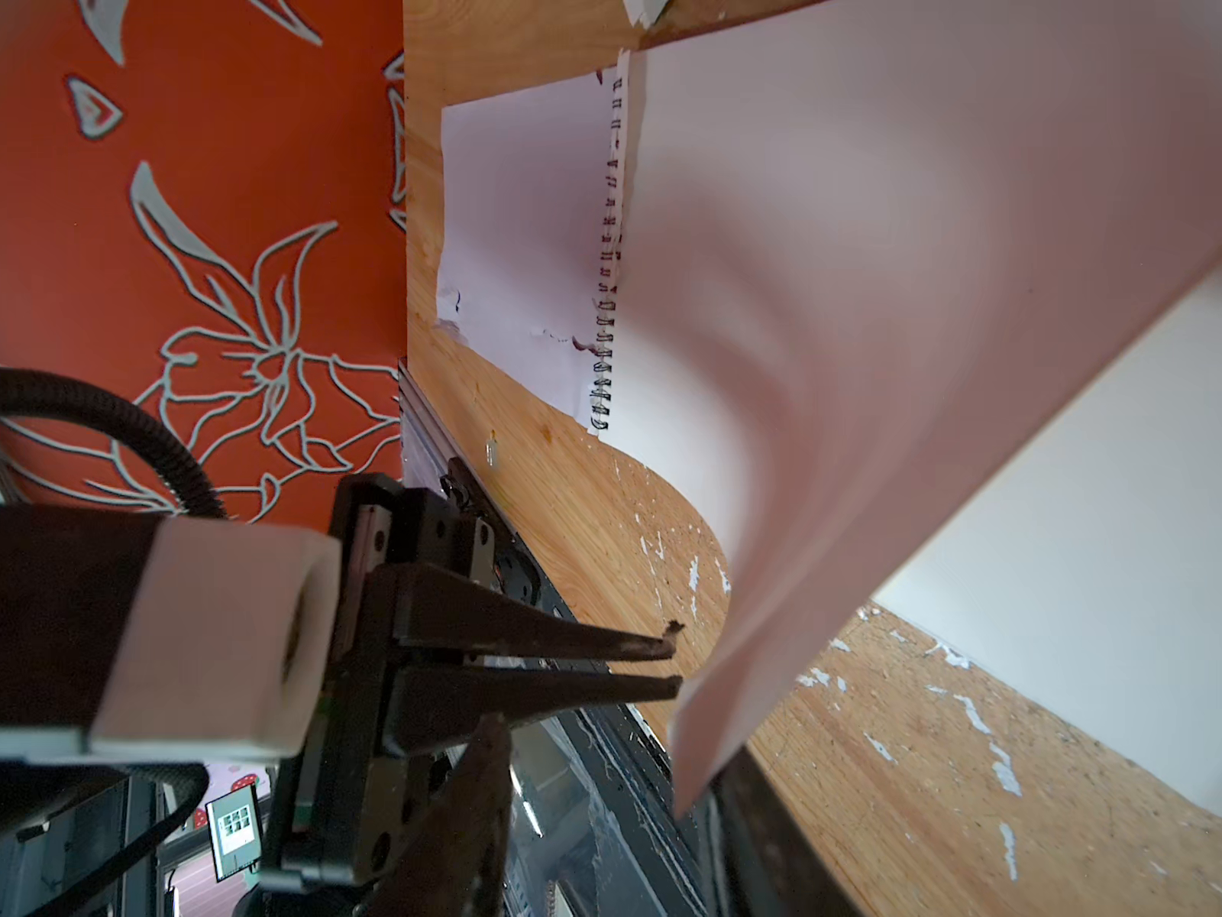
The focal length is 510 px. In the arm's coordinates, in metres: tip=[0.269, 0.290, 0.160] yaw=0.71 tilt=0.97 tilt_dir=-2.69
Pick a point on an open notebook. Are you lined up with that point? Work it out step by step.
Open notebook: pixel (1152, 515)
Where the gripper would land if lowered vertically: (953, 542)
Gap right in the picture ≈ 0.044 m
Gap up in the picture ≈ 0.022 m
Picture right, in the arm's axes = (cos(yaw), sin(yaw)) = (cos(0.71), sin(0.71)) = (0.758, 0.652)
Picture up, in the arm's axes = (-sin(yaw), cos(yaw)) = (-0.652, 0.758)
Move = gap right · picture right + gap up · picture up = 0.044 · (0.758, 0.652) + 0.022 · (-0.652, 0.758) = (0.019, 0.045) m
New position = tip + move = (0.269, 0.290) + (0.019, 0.045) = (0.288, 0.335) m
Length of the move = √(0.019² + 0.045²) = 0.049 m
Lined up (within 0.02 m)? 0.049 ≥ 0.02, so no
